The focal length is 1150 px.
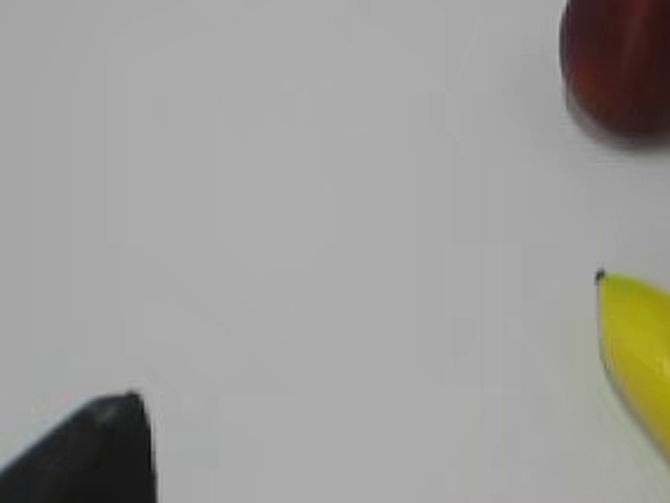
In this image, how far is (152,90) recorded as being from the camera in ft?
1.778

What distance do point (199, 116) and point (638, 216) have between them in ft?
0.658

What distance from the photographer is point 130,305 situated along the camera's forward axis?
0.463 metres

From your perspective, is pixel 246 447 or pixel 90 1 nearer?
pixel 246 447

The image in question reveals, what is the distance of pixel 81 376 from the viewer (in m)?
0.444

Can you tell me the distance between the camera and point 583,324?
44.3 centimetres

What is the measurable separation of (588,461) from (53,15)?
0.344 meters

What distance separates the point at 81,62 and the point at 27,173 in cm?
7.2

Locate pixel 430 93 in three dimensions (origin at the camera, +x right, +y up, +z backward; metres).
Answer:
(0.044, 0.073, -0.531)

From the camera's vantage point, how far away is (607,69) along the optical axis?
0.461m

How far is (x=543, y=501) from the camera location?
399mm

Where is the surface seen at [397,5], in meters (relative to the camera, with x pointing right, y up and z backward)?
(0.031, 0.123, -0.573)

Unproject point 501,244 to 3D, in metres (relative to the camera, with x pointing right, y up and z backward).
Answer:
(0.068, 0.003, -0.471)

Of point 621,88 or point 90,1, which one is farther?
point 90,1

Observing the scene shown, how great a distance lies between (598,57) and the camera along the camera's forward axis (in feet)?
1.518

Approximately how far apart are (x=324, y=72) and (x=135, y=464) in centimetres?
44.0

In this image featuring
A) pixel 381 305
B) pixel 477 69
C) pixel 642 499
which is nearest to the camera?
pixel 642 499

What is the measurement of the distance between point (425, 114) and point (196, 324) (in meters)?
0.146

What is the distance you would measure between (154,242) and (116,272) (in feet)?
0.065

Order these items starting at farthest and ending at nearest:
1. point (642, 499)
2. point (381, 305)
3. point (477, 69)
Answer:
point (477, 69) → point (381, 305) → point (642, 499)

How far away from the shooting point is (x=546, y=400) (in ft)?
1.388

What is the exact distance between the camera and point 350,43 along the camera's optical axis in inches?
21.91

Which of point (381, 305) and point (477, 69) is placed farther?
point (477, 69)
